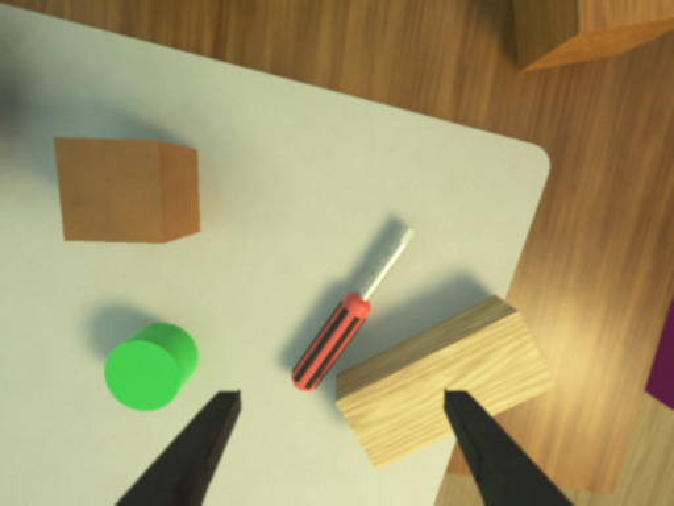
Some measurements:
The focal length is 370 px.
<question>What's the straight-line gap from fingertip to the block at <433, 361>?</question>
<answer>Roughly 3.8 inches</answer>
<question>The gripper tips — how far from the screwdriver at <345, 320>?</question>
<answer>Roughly 3.7 inches</answer>
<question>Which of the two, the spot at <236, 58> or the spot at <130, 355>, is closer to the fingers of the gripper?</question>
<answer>The spot at <130, 355></answer>
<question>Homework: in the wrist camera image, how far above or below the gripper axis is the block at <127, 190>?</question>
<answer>2.7 inches up</answer>
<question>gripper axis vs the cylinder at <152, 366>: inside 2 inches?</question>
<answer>No</answer>
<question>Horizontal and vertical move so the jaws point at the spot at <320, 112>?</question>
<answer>0.5 inches to the left, then 4.4 inches up</answer>
